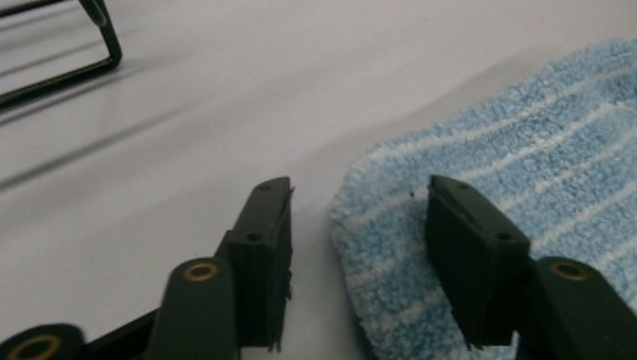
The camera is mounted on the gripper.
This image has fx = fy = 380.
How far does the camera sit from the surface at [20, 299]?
About 9.7 cm from the camera.
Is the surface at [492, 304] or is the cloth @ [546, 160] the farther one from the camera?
It's the cloth @ [546, 160].
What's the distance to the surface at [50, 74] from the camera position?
Roughly 12.6 cm.
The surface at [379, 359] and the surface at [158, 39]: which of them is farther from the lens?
Farther: the surface at [158, 39]
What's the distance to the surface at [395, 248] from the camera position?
The camera is 9.4 cm from the surface at [395, 248].
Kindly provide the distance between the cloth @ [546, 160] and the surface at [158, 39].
About 14.1 cm apart.
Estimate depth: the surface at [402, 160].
Roughly 10.6 cm from the viewpoint.
